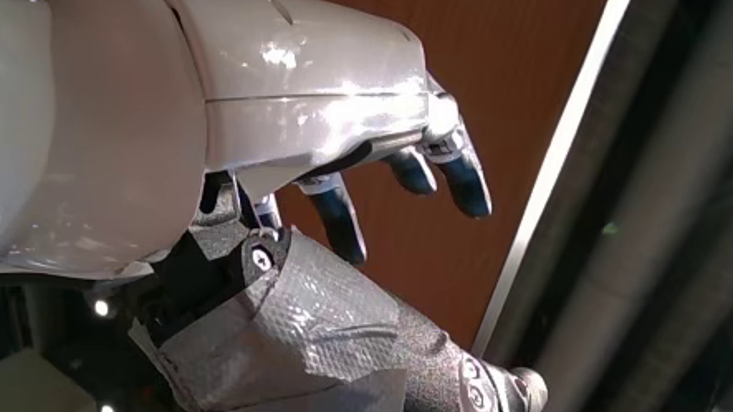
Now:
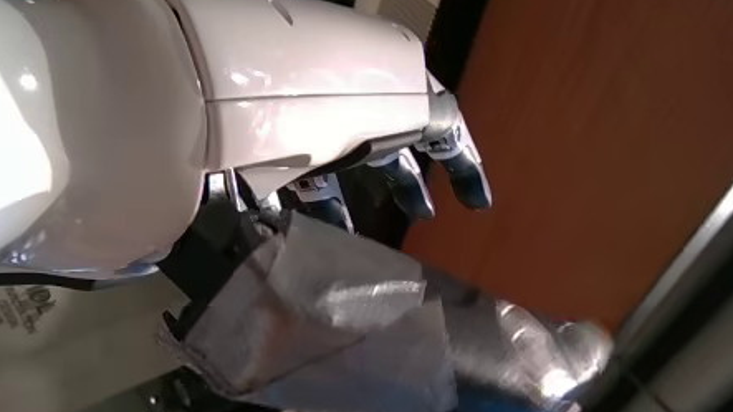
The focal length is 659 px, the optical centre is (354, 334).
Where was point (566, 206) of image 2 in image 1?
[389, 260]
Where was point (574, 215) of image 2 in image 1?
[398, 268]
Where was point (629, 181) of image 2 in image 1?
[437, 227]
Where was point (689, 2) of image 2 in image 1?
[445, 65]
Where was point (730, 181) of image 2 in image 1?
[520, 210]
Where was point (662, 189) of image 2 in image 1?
[467, 228]
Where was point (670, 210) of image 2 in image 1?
[479, 246]
